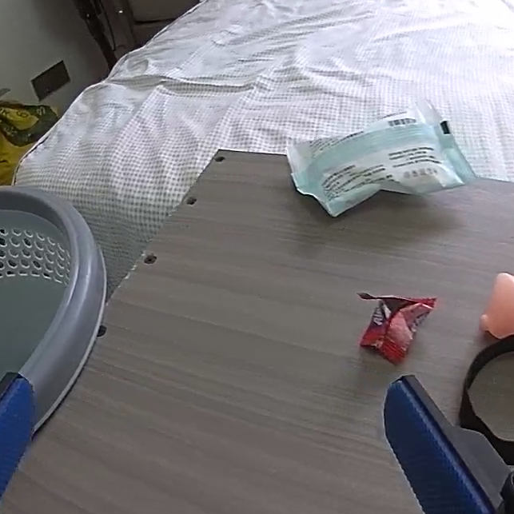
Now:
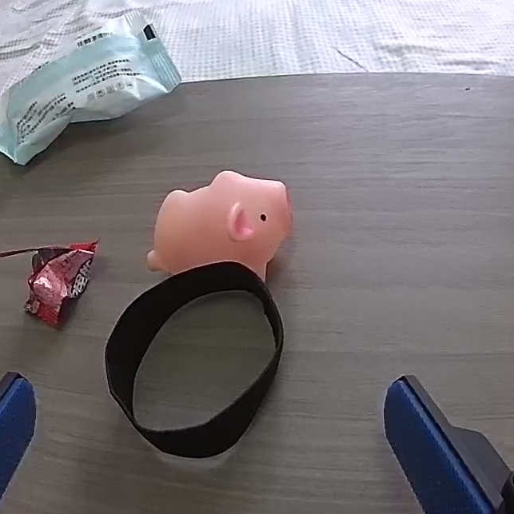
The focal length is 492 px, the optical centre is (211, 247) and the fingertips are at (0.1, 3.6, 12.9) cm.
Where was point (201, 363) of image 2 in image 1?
[506, 401]
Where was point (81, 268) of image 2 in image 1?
[417, 319]
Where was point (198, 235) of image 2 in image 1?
out of view
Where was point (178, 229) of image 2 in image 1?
[510, 303]
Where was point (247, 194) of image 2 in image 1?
out of view
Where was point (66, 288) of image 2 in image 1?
[410, 332]
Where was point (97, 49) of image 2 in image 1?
[406, 132]
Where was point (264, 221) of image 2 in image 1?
out of view
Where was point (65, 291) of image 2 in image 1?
[410, 335]
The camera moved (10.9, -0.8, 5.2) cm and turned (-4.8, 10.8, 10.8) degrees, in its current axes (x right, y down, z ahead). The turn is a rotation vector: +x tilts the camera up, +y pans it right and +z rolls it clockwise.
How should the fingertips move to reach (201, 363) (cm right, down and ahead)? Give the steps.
In image 1: (506, 401)
Lens distortion: too large to triangulate
Estimated depth ≈ 15.8 cm
Right of the camera = (x − centre x) × depth ÷ focal length = (201 − 211) × 15.8 ÷ 492 = -0.3 cm
Down from the camera = (y − centre y) × depth ÷ focal length = (363 − 247) × 15.8 ÷ 492 = 3.7 cm
From the fingertips = (right, down, depth) − fingertips = (-0.3, 3.7, 15.8) − (0.1, 3.6, 12.9) = (-0.4, 0.1, 2.9) cm
If I closed now, would that point be between the fingertips? no
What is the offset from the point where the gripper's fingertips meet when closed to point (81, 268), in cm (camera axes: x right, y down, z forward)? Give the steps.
In image 1: (417, 319)
Lens distortion: too large to triangulate
Estimated depth ≈ 18.4 cm
Right of the camera = (x − centre x) × depth ÷ focal length = (81 − 211) × 18.4 ÷ 492 = -4.9 cm
Down from the camera = (y − centre y) × depth ÷ focal length = (268 − 247) × 18.4 ÷ 492 = 0.8 cm
From the fingertips = (right, down, depth) − fingertips = (-4.9, 0.8, 18.4) − (0.1, 3.6, 12.9) = (-5.0, -2.8, 5.5) cm
If I closed now, would that point be between the fingertips? no
